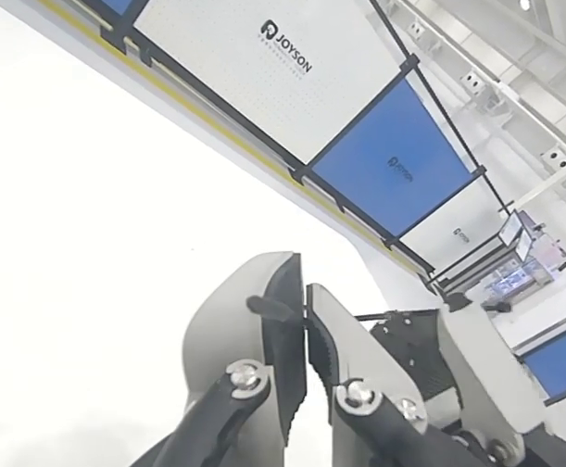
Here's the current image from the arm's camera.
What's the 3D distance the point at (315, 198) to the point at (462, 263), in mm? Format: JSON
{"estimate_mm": 1680}
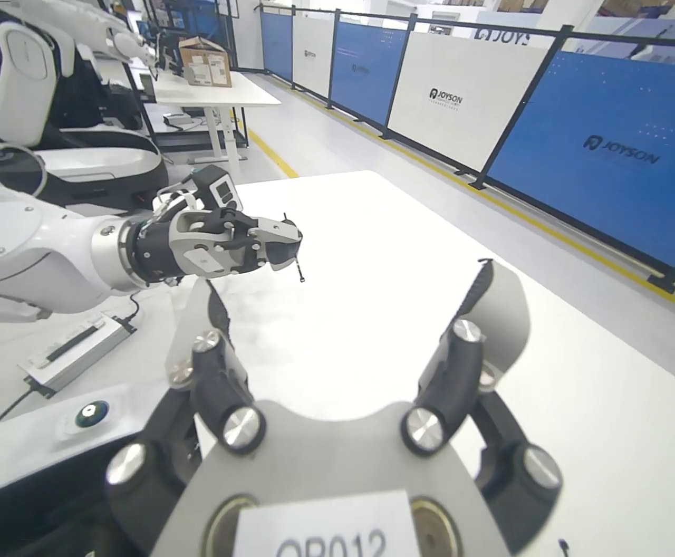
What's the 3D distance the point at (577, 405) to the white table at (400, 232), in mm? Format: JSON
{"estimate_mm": 372}
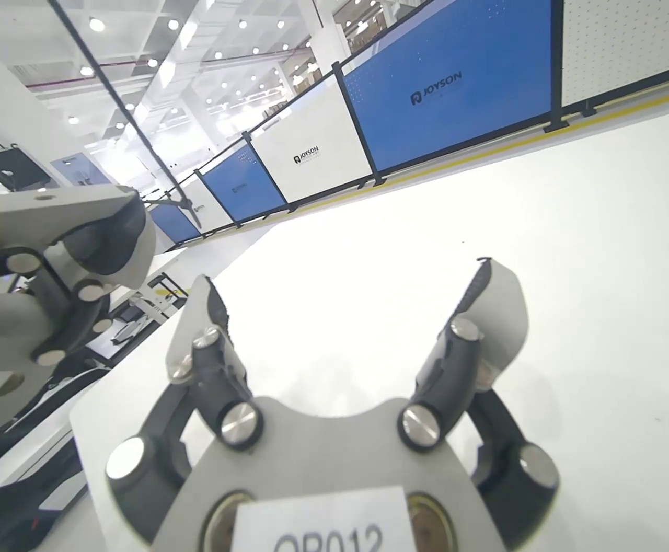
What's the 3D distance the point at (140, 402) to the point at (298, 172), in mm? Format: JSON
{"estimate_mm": 2866}
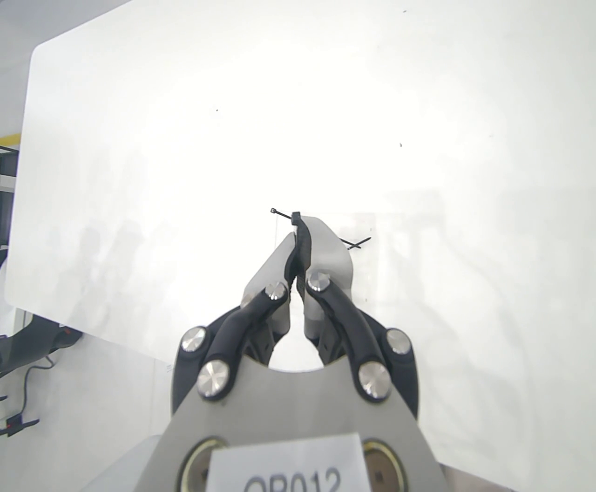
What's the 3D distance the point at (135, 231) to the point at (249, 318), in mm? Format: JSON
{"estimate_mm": 363}
